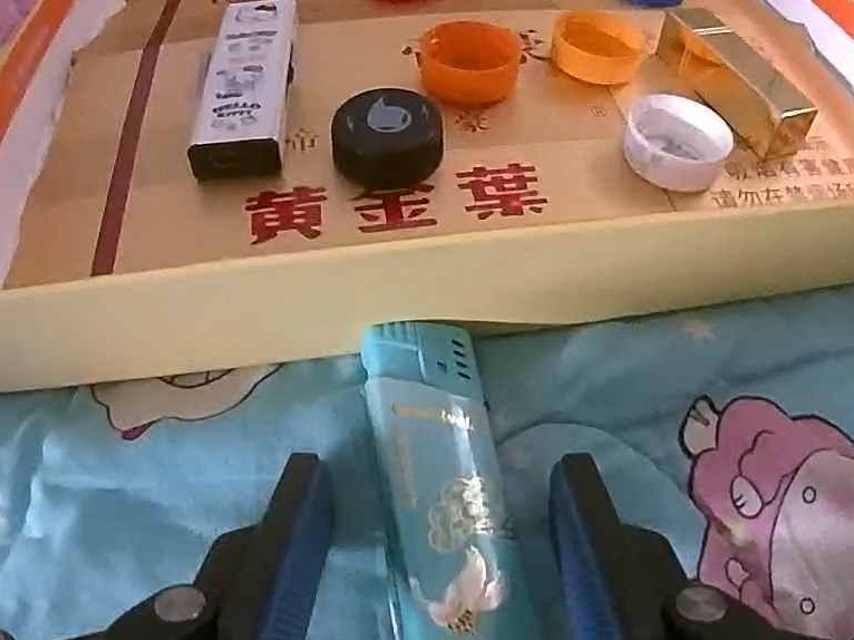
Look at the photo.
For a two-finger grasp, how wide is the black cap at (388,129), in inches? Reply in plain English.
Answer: From the image, the width of the black cap at (388,129) is estimated at 1.1 in.
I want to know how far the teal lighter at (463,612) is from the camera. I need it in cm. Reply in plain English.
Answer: The camera is separated from the teal lighter at (463,612) by 10.1 cm.
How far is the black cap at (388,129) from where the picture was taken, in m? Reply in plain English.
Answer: The range from the camera to the black cap at (388,129) is 0.171 m.
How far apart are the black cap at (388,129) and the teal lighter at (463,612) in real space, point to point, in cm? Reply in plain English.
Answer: Taking depth into account, the black cap at (388,129) and the teal lighter at (463,612) are 11.8 cm apart.
